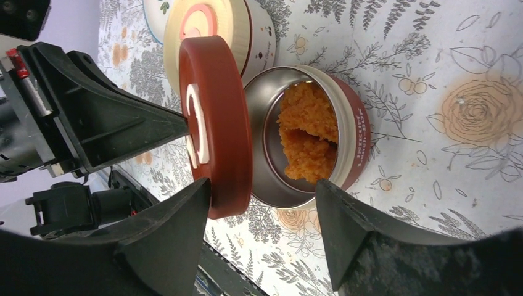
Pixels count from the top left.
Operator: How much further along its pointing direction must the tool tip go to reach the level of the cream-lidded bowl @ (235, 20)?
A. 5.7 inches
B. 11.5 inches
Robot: A. 5.7 inches
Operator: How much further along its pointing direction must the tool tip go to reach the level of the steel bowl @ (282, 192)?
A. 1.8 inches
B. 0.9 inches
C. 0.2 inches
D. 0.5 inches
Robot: A. 1.8 inches
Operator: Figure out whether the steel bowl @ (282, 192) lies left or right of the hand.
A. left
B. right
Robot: B. right
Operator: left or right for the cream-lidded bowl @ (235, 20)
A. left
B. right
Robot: A. left
